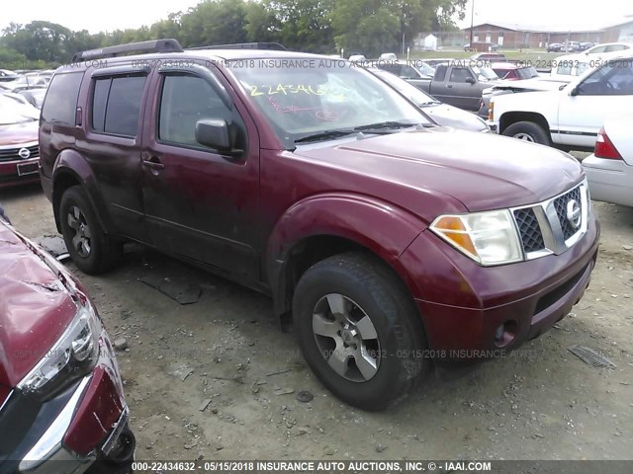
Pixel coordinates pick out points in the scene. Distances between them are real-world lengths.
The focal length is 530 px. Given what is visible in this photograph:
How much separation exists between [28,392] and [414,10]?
59.7 metres

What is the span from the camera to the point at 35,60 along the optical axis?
257 feet

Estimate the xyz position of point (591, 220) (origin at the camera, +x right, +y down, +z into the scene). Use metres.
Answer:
(1.57, -0.09, 3.02)

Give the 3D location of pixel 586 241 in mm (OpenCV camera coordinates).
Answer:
(1417, 23, 2789)

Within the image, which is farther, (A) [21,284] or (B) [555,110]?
(B) [555,110]

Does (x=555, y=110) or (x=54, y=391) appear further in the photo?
(x=555, y=110)

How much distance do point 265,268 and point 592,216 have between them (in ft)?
6.37

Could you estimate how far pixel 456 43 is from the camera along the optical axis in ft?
181

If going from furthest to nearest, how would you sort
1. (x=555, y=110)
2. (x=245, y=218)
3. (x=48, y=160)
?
(x=555, y=110)
(x=48, y=160)
(x=245, y=218)

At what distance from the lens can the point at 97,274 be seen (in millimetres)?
4770

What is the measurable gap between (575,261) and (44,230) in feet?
19.0

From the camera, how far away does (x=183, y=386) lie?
10.4ft

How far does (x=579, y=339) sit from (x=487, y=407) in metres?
1.01

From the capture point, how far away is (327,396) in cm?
299

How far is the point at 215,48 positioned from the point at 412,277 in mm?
2565

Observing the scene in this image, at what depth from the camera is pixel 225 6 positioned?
7431 cm

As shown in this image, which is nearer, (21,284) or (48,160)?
(21,284)

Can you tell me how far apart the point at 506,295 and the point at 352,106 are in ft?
5.95

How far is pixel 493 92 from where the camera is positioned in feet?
33.8

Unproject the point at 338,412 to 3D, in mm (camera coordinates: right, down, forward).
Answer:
(120, 946, 2859)

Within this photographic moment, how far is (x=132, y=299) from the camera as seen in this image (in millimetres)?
4312

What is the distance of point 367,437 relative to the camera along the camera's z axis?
8.73 ft

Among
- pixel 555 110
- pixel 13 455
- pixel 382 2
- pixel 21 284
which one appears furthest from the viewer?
pixel 382 2
